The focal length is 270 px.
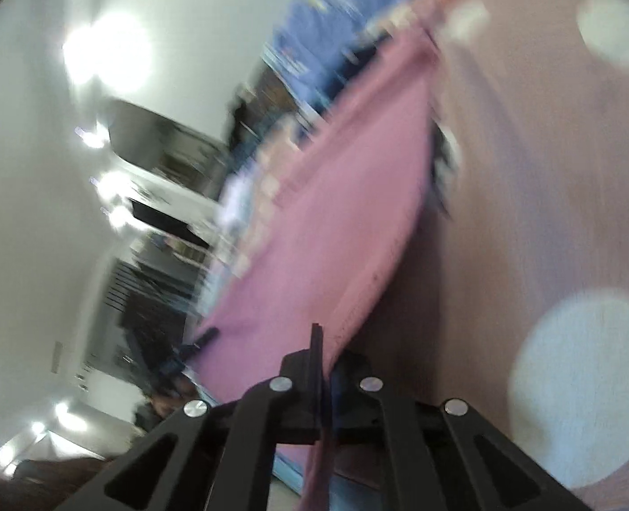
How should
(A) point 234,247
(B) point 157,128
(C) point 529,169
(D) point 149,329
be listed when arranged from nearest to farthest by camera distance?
(C) point 529,169, (D) point 149,329, (A) point 234,247, (B) point 157,128

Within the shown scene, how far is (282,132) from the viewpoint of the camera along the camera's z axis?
1.028m

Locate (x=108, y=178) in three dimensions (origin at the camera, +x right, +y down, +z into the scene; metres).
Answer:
(-3.020, -1.134, 3.069)

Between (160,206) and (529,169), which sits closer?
(529,169)

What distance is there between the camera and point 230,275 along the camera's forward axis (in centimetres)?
87.7

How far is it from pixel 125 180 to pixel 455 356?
417.2 centimetres

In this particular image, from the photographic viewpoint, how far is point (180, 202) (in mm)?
3290

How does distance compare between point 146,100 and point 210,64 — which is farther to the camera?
point 146,100

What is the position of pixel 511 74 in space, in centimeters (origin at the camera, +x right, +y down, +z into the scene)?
(12.3, -11.7, 11.1)

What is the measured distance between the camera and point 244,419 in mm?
62

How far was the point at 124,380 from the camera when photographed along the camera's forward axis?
4.046 m

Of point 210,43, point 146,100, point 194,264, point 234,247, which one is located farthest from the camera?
point 194,264

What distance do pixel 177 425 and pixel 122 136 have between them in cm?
391.1

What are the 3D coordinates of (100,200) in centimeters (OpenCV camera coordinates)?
(-330.3, -86.3, 319.7)

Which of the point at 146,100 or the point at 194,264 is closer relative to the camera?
the point at 146,100

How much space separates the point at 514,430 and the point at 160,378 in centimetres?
42.2

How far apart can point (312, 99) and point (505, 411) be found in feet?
2.303

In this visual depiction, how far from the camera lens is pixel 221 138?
2.045 metres

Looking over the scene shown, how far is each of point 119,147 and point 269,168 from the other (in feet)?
10.012

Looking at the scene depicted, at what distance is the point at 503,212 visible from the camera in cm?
10.9

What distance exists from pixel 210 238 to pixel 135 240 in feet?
6.945

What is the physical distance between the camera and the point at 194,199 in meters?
3.178

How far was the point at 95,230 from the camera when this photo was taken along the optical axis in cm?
353.2
